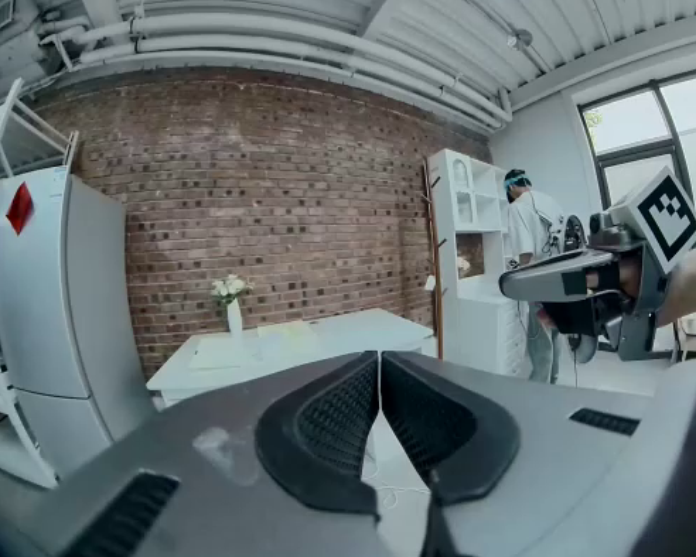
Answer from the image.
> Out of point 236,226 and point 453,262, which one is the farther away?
point 453,262
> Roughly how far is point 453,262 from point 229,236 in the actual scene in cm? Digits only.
151
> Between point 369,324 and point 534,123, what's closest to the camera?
point 369,324
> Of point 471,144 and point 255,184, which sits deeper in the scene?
point 471,144
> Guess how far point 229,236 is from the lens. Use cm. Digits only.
117
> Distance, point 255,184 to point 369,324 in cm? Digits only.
108
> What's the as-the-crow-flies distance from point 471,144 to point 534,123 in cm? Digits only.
81
